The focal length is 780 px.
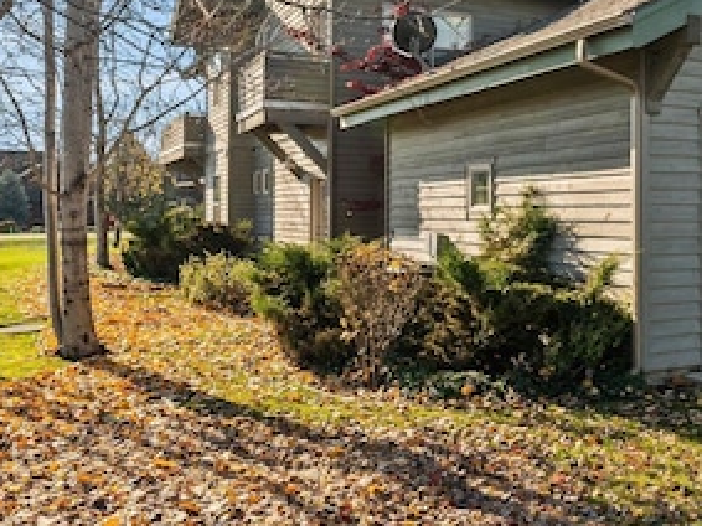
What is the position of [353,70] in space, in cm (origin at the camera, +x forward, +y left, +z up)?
(1388, -9, 341)

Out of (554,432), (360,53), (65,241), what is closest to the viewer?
(554,432)

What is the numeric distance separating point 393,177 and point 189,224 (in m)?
7.37

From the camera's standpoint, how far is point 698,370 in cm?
725

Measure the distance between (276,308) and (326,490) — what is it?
3889mm

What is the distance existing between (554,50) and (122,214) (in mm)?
16366

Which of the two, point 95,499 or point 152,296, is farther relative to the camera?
point 152,296

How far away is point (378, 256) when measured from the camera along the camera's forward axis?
8.04 meters

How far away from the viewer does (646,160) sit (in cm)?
689

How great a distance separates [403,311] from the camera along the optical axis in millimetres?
7728

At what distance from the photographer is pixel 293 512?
180 inches

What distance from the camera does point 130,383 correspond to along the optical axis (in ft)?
27.0

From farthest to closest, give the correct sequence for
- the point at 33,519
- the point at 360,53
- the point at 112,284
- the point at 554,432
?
the point at 112,284, the point at 360,53, the point at 554,432, the point at 33,519

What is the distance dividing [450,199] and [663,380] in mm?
4337

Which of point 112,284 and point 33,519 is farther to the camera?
point 112,284

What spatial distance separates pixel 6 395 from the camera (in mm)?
7938

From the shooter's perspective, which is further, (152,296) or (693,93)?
(152,296)

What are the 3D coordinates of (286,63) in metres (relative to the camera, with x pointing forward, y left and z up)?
(13.76, 1.05, 3.47)

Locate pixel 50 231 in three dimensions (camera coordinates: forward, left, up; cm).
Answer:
(1061, 363, 42)

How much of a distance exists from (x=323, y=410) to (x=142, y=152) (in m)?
27.8

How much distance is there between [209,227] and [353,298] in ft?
36.4

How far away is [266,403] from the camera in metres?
7.16

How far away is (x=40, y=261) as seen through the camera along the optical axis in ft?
85.9
